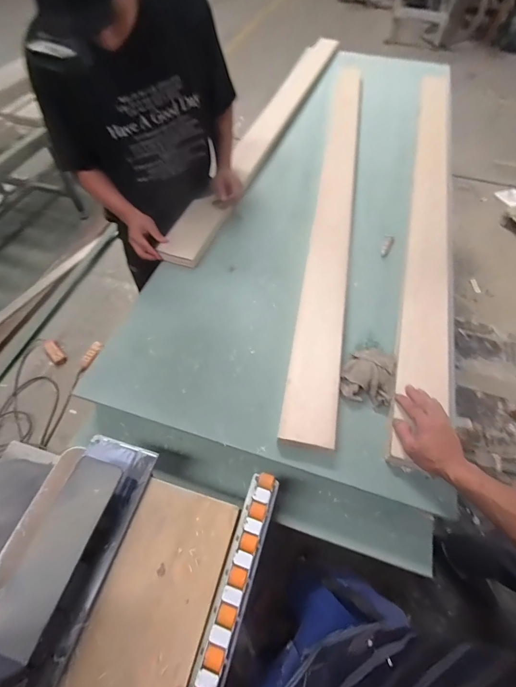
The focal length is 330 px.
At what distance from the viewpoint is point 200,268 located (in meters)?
0.919

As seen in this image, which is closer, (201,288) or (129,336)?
(129,336)

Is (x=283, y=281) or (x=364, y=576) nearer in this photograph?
(x=283, y=281)

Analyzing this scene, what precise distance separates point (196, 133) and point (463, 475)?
102.0 centimetres

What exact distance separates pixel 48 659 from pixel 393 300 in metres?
0.947

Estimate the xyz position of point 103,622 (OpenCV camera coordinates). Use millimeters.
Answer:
(-232, 418, 490)

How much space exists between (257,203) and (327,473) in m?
0.858

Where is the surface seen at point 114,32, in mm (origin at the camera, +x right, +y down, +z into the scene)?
(-277, -600, 645)

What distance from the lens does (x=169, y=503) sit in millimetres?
579

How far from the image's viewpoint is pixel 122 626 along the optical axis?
0.487 meters

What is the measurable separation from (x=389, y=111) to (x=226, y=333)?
1607mm

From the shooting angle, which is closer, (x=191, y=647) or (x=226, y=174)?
(x=191, y=647)

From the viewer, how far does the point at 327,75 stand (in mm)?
1752

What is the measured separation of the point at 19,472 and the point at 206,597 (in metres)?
0.429

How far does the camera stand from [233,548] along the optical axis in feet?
1.774

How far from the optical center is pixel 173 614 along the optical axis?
0.493 m

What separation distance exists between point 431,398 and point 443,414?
0.147 feet

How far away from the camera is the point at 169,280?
890mm

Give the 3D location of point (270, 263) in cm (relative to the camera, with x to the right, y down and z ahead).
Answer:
(3.5, -22.6, 95.2)

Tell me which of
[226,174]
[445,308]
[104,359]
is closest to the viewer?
[104,359]

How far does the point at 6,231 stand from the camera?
2168mm

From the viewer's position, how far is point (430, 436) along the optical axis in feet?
1.961

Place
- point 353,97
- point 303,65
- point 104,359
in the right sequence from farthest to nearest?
point 303,65, point 353,97, point 104,359
